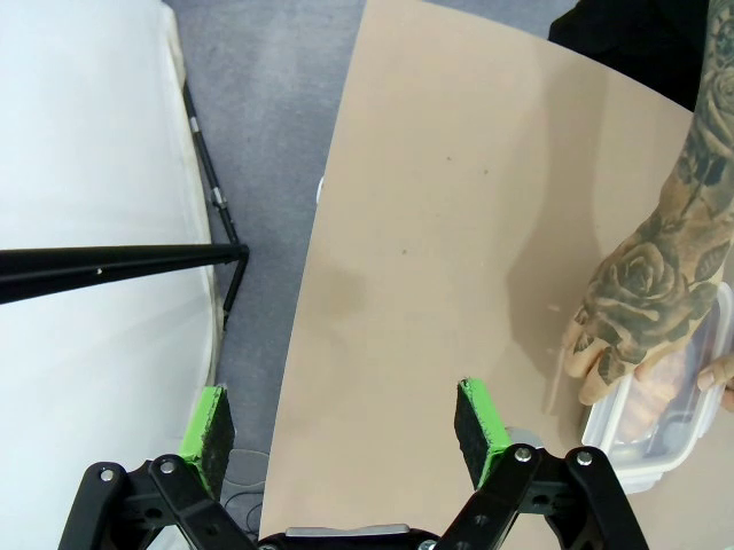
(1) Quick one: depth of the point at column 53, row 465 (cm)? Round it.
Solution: roughly 57 cm
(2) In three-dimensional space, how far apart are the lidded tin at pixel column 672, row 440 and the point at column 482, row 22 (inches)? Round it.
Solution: roughly 18 in
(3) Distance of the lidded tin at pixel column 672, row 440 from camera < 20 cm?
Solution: no
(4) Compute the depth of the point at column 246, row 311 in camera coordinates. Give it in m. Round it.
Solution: roughly 1.36 m
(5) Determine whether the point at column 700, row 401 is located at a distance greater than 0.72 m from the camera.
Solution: no
